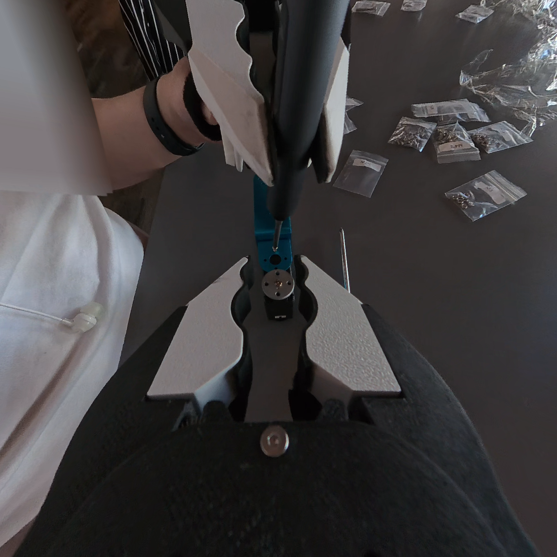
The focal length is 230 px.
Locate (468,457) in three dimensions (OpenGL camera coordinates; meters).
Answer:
(0.041, -0.039, -0.051)

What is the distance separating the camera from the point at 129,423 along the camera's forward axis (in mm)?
57

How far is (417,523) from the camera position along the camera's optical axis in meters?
0.04

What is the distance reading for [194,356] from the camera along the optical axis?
73 mm

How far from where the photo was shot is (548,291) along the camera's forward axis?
0.19m

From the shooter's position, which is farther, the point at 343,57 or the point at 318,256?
the point at 318,256

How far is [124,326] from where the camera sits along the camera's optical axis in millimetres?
189

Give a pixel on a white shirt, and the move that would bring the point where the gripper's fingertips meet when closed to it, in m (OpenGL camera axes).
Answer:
[60, 301], offset (-0.141, -0.028, 0.001)

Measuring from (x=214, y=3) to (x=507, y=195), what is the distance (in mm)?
289

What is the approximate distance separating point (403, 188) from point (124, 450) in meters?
0.28

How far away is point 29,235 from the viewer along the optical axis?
0.493 feet

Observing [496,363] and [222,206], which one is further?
[222,206]

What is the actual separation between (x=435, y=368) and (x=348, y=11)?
8.45 inches

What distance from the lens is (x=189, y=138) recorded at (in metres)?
0.22

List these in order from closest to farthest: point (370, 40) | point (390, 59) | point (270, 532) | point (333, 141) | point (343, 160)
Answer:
point (270, 532) < point (333, 141) < point (343, 160) < point (390, 59) < point (370, 40)

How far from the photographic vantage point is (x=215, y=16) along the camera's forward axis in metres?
0.10

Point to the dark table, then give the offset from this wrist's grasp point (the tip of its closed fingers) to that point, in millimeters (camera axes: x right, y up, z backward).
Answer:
[422, 301], offset (118, -32, -36)

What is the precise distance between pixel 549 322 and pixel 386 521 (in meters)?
0.23

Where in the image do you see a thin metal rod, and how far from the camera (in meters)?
(344,259), 0.203 meters

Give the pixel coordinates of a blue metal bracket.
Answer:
(269, 229)

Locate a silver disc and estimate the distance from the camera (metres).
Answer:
(277,284), 0.145 metres

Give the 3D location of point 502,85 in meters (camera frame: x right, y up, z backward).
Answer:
(0.291, 0.251, -0.303)
